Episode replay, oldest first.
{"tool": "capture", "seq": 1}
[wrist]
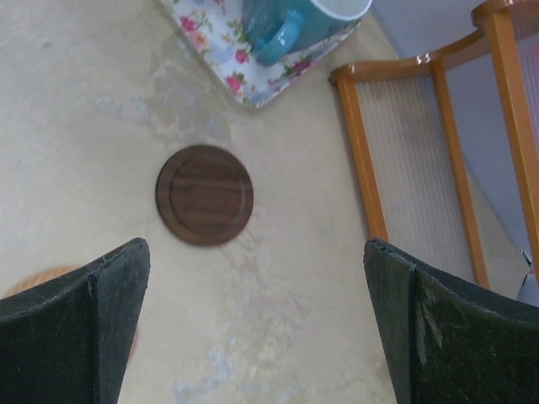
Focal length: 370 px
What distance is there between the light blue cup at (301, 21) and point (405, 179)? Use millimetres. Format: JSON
{"result_mm": 252}

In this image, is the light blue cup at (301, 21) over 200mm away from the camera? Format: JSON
{"result": true}

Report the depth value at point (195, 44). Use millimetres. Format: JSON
{"result_mm": 326}

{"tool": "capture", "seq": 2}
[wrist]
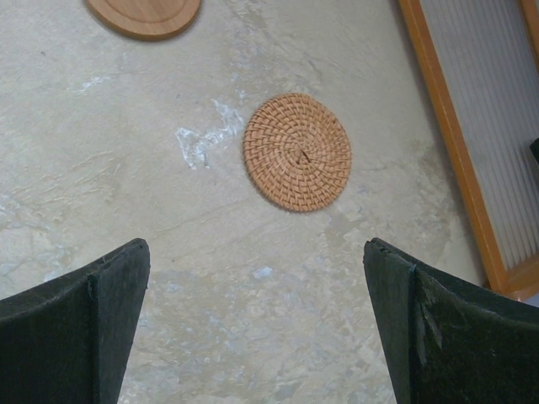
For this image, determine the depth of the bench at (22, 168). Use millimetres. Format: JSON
{"result_mm": 235}

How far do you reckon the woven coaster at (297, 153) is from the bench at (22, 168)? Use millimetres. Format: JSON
{"result_mm": 199}

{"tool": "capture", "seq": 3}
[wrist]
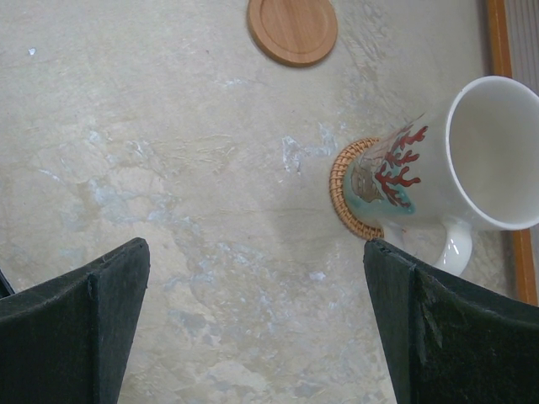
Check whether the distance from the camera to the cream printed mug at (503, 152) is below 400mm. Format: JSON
{"result": true}

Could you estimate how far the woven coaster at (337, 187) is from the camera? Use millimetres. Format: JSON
{"result_mm": 338}

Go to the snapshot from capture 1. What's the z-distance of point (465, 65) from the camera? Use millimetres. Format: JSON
{"result_mm": 467}

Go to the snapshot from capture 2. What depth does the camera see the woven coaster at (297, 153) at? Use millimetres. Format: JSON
{"result_mm": 305}

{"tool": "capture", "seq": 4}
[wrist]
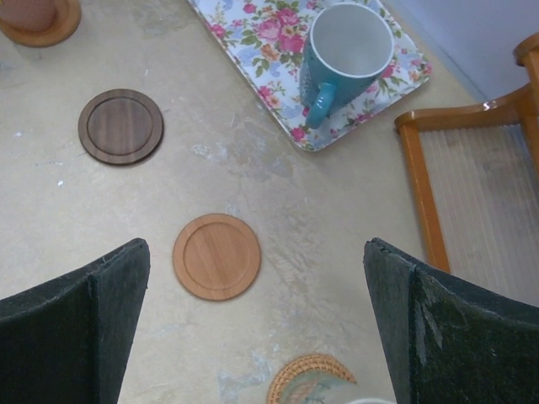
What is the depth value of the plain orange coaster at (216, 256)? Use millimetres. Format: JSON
{"result_mm": 375}

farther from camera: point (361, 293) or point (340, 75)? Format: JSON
{"result": "point (361, 293)"}

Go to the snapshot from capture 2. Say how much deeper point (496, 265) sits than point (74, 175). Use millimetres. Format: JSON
{"result_mm": 114}

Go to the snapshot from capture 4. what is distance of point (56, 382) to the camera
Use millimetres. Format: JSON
{"result_mm": 79}

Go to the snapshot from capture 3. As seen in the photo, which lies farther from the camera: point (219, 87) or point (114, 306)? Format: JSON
{"result": "point (219, 87)"}

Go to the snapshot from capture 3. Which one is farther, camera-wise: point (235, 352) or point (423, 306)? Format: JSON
{"result": "point (235, 352)"}

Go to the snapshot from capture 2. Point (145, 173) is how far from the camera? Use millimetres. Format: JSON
{"result_mm": 264}

